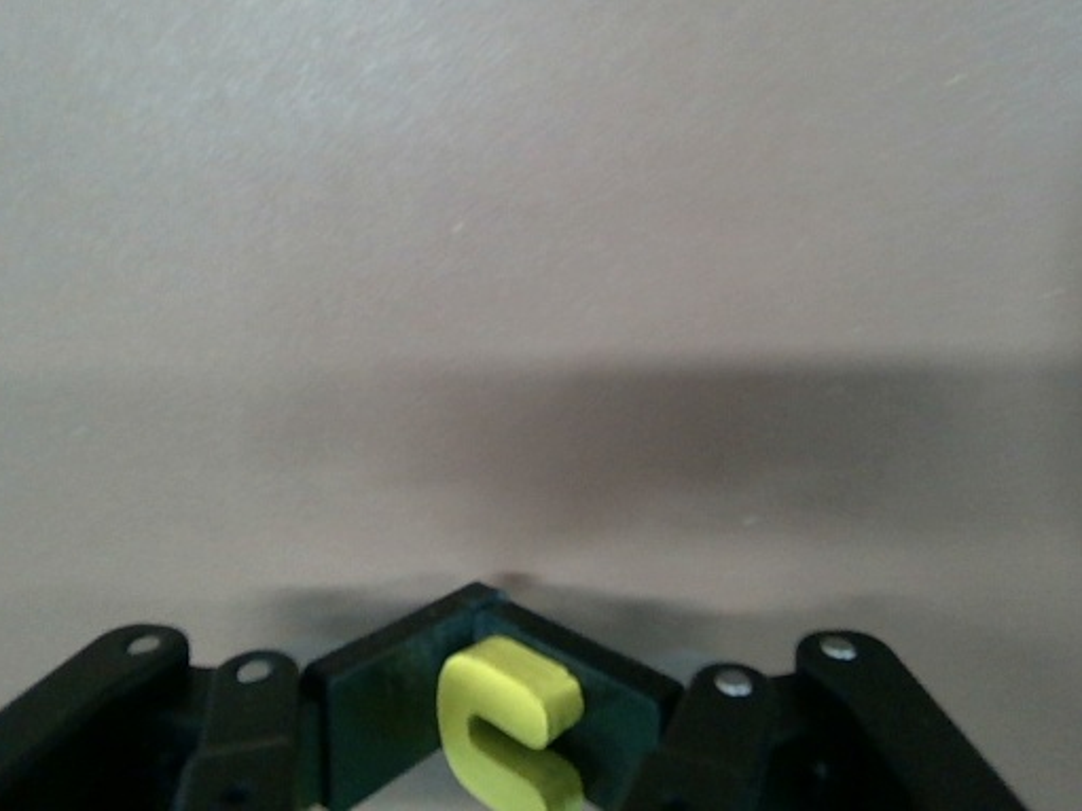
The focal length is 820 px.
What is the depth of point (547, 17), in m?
0.15
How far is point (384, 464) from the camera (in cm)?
15.5
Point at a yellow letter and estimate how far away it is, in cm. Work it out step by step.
Pixel: (496, 685)
Edges: (439, 723), (574, 723)
Apparent span = 574 - 439 = 135 px
Physical span ~ 1.7 cm
Distance = focal length * physical span / apparent span = 820 * 1.7 / 135 = 10.3 cm
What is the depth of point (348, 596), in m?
0.16
